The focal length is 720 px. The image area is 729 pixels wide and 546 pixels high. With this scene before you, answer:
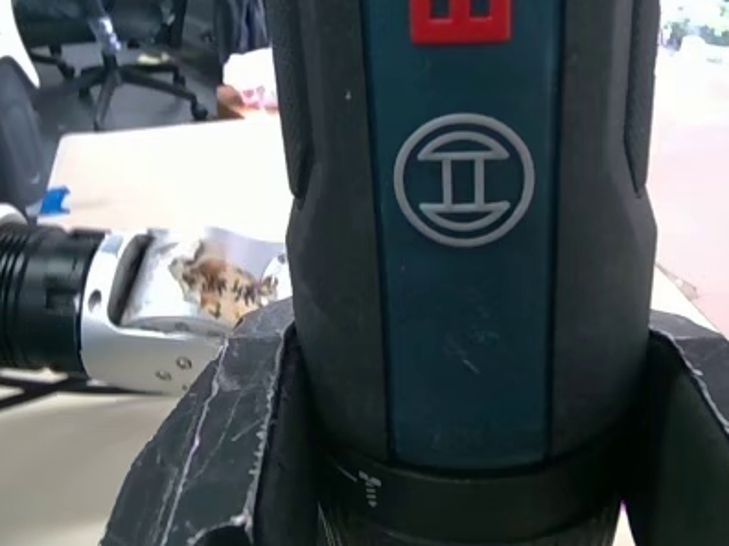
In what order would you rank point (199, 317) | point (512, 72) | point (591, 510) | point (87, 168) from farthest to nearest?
point (87, 168), point (199, 317), point (591, 510), point (512, 72)

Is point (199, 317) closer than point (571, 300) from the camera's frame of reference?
No

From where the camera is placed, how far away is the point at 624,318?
0.220ft

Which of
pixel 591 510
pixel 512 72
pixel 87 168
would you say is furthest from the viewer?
pixel 87 168

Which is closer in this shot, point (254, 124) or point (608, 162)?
point (608, 162)

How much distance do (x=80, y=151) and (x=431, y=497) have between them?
24.83 inches

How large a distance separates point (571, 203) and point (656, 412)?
2.8 cm

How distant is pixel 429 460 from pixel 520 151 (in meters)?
0.031

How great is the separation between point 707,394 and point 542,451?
16 millimetres

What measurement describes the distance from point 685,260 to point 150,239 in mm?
338

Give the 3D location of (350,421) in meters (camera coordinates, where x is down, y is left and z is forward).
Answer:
(0.015, 0.001, 0.073)

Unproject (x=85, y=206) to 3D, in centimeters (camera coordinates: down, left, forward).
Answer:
(-4.9, 20.3, 54.2)

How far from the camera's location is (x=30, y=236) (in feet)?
0.918

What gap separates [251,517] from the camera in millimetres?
59

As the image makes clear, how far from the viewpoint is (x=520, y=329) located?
6.5 cm

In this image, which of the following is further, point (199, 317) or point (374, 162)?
point (199, 317)

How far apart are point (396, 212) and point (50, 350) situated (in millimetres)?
241

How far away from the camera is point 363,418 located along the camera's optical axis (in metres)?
0.072

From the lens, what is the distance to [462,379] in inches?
2.64

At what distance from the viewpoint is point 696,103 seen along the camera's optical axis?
0.726m

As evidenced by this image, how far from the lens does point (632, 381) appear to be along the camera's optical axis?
0.073m

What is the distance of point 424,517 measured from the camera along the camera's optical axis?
0.074 meters

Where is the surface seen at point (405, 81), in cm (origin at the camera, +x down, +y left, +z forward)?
(-1.6, -0.3, 5.9)
